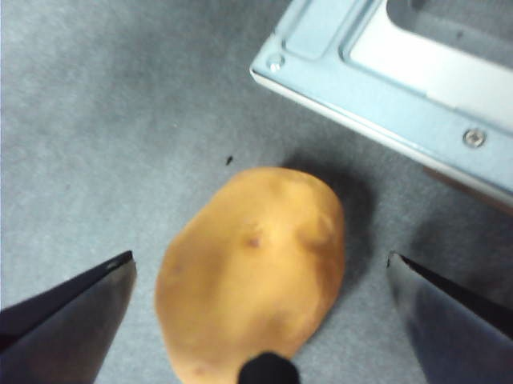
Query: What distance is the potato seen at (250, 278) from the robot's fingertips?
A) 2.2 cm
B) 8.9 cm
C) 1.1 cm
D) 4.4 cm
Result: A) 2.2 cm
